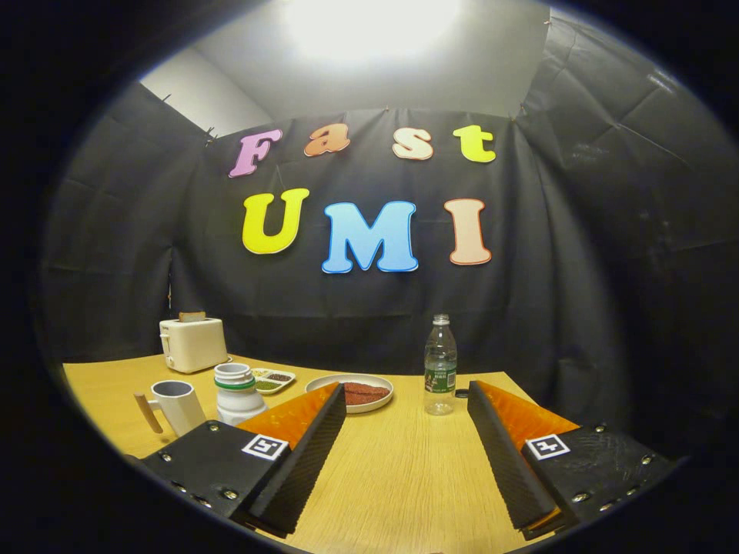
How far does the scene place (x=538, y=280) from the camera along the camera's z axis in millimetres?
759

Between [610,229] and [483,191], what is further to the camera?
[483,191]

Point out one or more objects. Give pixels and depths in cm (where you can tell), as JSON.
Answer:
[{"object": "clear plastic bottle", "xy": [439, 366]}, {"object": "white plate", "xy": [322, 382]}, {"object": "wooden table", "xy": [406, 477]}, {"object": "flat reddish-brown disc", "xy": [365, 394], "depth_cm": 49.6}, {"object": "white jar", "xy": [235, 392]}, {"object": "pale mug", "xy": [175, 404]}]

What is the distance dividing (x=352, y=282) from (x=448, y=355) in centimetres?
54.5

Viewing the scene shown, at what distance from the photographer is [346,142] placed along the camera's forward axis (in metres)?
1.004

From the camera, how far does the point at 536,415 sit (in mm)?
80

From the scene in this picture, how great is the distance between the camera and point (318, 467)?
0.080m

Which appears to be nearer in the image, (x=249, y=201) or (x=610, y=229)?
(x=610, y=229)

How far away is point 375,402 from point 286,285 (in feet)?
2.113

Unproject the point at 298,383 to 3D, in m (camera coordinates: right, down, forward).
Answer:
(-0.195, 0.309, 0.582)

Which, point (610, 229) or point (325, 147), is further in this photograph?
point (325, 147)

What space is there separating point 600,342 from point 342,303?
0.899 m

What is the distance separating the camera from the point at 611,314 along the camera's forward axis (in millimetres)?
500

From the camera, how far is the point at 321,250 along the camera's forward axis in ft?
3.071

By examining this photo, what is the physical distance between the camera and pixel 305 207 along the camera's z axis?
97.3 centimetres

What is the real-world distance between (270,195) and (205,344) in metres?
0.745

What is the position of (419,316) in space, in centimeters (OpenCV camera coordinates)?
(17.4, 15.9, 86.0)

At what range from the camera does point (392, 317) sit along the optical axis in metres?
0.871
